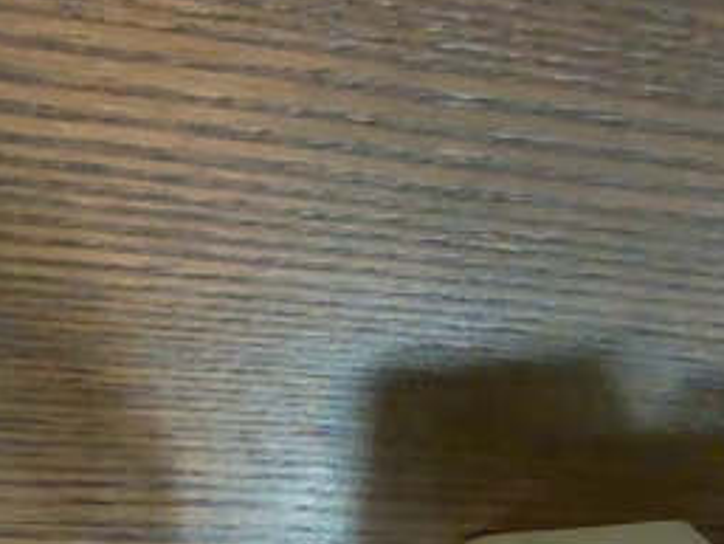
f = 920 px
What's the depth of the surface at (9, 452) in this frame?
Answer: 8.9cm
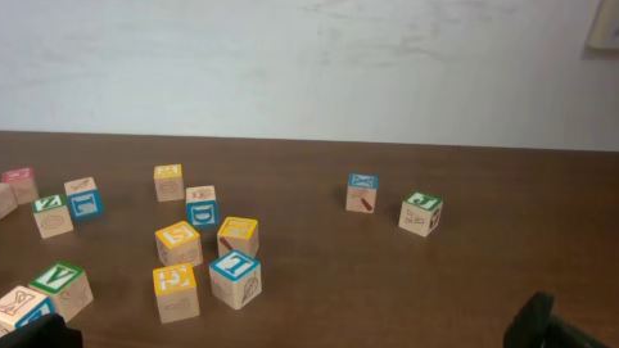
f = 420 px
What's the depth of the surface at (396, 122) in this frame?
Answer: 61.8cm
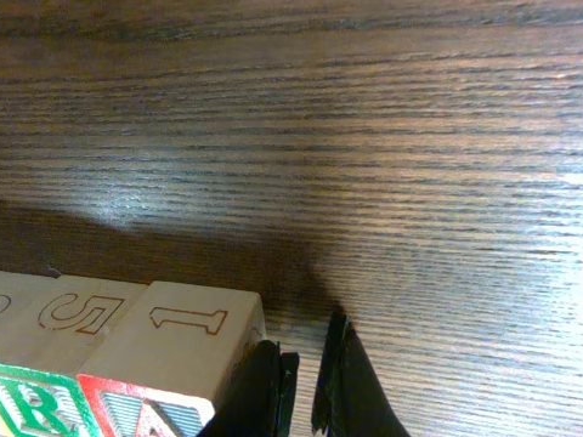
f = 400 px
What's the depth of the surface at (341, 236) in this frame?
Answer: 8.3cm
